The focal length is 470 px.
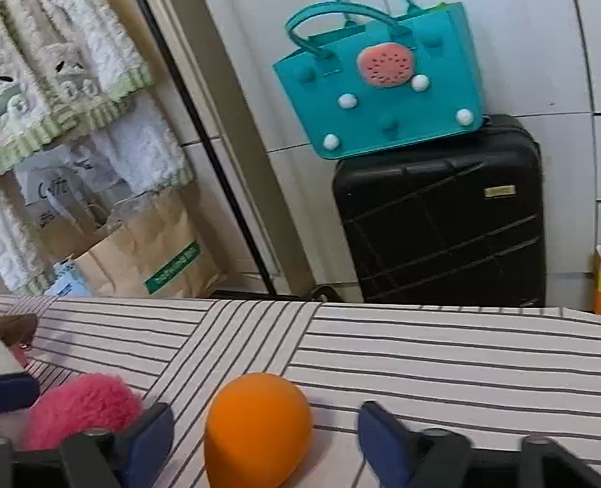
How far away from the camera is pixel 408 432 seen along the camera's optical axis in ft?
0.358

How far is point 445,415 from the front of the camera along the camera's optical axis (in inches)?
6.16

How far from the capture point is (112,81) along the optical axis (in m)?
0.935

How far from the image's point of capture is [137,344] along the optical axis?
0.839 ft

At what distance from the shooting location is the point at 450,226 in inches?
27.15

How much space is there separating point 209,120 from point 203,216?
0.269m

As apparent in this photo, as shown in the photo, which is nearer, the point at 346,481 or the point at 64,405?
the point at 346,481

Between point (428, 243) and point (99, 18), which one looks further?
point (99, 18)

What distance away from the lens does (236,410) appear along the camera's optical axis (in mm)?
145

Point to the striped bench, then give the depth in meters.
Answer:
(454, 356), 0.180 meters

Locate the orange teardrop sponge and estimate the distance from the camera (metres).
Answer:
[256,446], 0.138 metres

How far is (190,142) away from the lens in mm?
1175

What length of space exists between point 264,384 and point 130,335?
145 millimetres

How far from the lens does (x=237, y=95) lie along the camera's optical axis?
3.784 feet

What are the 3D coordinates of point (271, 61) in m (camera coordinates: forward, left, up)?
(0.864, 0.051, 0.362)

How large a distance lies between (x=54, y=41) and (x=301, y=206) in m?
0.681

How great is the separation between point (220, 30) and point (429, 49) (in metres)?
0.447

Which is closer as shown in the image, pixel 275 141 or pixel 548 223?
pixel 548 223

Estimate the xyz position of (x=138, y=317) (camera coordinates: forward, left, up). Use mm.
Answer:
(281, 103, -46)
